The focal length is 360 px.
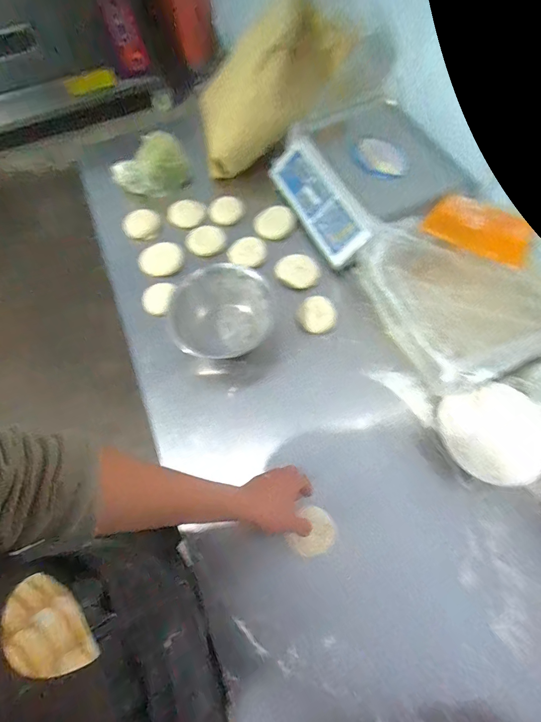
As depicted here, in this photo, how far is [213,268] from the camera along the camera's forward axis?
72.3 cm

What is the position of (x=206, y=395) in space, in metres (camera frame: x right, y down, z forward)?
(-0.127, 0.068, 0.697)

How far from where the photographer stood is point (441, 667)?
53.1cm

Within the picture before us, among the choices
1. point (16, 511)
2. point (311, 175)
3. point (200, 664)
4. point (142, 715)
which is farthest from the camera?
point (311, 175)

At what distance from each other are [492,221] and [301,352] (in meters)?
0.448

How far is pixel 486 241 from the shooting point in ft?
2.238

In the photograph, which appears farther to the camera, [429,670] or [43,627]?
[429,670]

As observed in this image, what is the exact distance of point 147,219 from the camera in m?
0.894

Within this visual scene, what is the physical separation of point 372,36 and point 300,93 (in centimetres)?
20.8

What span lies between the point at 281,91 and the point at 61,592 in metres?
1.017

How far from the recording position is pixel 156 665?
14.45 inches

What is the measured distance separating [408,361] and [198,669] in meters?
0.592

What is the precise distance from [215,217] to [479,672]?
98.9cm

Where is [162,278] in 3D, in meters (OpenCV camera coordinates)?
(-0.249, -0.191, 0.824)

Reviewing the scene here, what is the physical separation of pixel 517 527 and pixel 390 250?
526 millimetres

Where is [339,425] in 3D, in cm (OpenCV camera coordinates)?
(13.2, 12.3, 67.9)

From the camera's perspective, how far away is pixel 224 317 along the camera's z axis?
74.3 centimetres

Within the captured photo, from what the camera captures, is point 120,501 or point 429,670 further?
point 429,670

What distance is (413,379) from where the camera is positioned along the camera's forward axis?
2.293 feet

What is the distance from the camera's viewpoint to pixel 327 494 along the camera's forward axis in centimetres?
66.6

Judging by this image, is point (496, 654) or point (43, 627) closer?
point (43, 627)

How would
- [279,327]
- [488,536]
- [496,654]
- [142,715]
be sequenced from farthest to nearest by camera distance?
[279,327], [488,536], [496,654], [142,715]

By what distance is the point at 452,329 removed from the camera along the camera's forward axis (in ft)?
2.011
